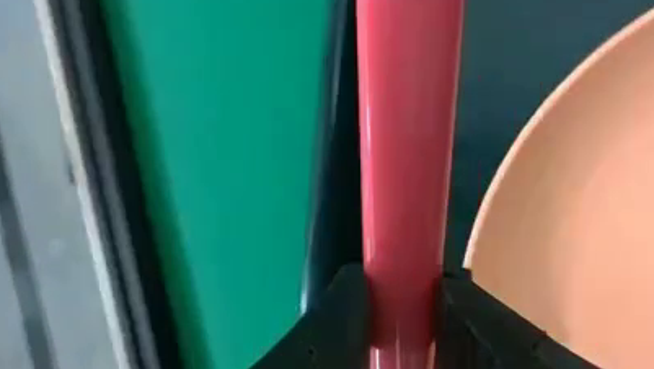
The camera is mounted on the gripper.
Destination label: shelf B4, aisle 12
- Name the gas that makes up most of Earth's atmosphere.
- nitrogen
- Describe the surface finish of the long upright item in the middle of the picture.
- smooth and glossy, with no pattern
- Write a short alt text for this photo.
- A close-up from a gripper's camera shows several smooth, colorful items against a dark background.
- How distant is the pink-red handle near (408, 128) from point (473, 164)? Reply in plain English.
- I'd say 13.2 cm.
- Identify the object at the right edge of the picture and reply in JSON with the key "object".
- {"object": "round peach-colored dish"}
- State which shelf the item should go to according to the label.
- shelf B4
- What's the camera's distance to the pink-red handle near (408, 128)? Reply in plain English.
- Roughly 8.3 cm.
